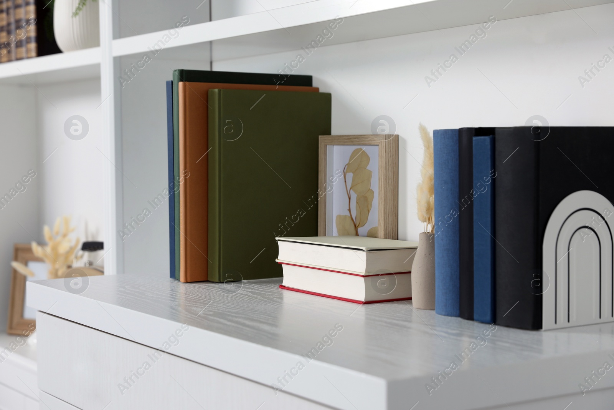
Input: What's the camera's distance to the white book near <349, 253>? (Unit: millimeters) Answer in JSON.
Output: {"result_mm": 1087}
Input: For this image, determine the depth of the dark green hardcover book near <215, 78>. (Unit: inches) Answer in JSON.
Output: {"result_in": 48.4}
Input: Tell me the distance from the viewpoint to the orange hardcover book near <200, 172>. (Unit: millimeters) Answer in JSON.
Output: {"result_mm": 1216}
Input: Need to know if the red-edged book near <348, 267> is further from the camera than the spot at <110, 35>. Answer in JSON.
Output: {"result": false}
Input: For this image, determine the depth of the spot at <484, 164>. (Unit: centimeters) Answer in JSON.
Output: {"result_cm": 97.7}
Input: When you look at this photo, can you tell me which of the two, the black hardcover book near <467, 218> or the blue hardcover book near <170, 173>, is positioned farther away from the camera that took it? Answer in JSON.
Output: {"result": "blue hardcover book"}
